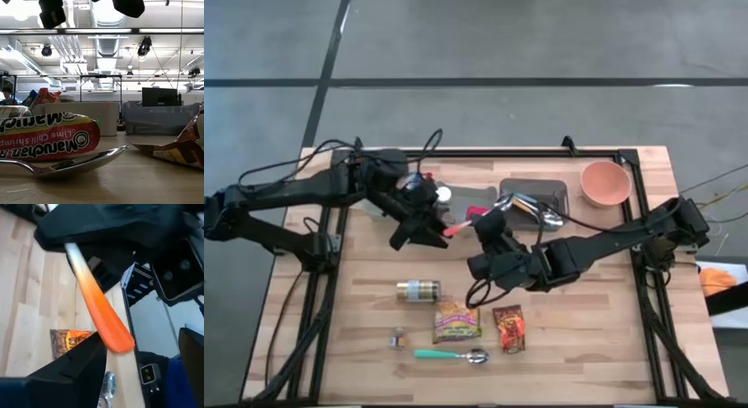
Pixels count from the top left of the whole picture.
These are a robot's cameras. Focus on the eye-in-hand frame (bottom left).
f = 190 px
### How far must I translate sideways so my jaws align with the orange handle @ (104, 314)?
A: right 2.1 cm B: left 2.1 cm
B

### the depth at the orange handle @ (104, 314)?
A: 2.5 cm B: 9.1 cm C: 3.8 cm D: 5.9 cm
B

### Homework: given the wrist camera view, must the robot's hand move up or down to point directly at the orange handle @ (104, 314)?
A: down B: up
B

